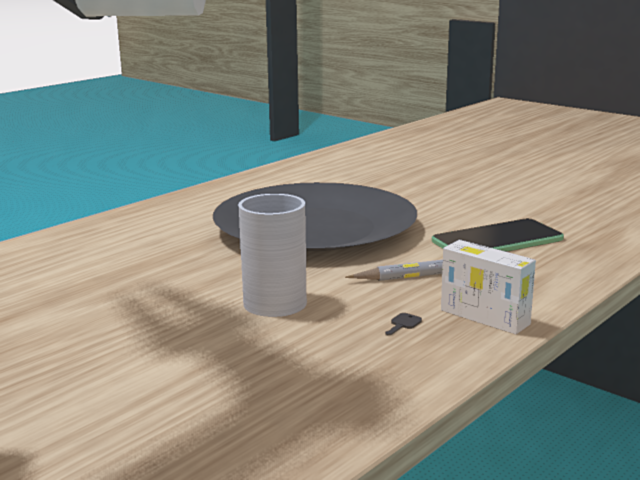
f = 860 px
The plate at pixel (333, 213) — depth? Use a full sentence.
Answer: The distance from the camera to the plate at pixel (333, 213) comes out to 1.143 meters.
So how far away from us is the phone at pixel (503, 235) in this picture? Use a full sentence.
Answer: The camera sees the phone at pixel (503, 235) at a depth of 1.044 meters.
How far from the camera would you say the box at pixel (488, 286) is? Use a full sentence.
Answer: By my estimate, the box at pixel (488, 286) is 0.818 meters from the camera.
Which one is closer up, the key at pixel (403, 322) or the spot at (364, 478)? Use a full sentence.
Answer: Out of the key at pixel (403, 322) and the spot at (364, 478), closest to the camera is the spot at (364, 478).
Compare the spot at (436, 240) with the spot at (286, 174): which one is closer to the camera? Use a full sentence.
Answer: Comparing how far the spot at (436, 240) and the spot at (286, 174) are from the camera, the nearer is the spot at (436, 240).
